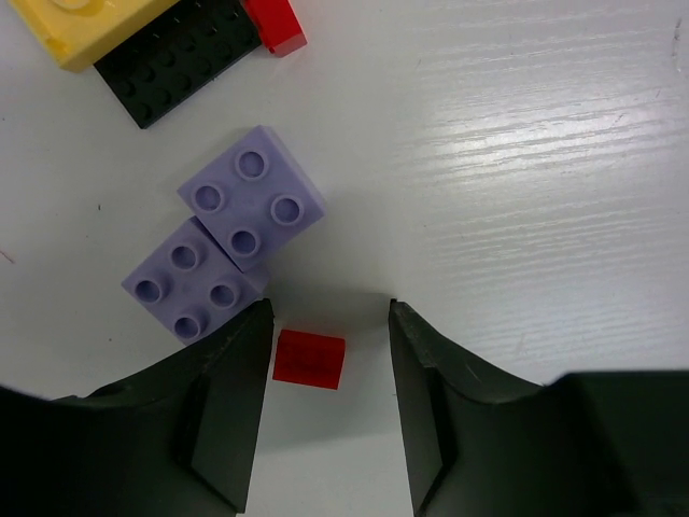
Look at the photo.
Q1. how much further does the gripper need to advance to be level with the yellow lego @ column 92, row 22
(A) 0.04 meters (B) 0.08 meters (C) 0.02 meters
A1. (A) 0.04 meters

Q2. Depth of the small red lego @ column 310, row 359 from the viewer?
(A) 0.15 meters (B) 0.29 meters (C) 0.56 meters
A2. (A) 0.15 meters

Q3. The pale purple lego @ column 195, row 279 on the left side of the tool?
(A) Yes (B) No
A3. (A) Yes

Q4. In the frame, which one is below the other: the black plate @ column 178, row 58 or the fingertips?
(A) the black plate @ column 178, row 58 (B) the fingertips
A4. (B) the fingertips

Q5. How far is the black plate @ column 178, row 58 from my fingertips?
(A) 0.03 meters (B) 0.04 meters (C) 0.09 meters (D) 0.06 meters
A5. (C) 0.09 meters

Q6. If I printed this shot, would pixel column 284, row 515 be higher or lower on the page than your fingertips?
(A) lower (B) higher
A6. (A) lower

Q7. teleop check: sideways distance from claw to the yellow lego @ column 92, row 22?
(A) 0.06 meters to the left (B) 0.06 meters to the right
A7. (A) 0.06 meters to the left

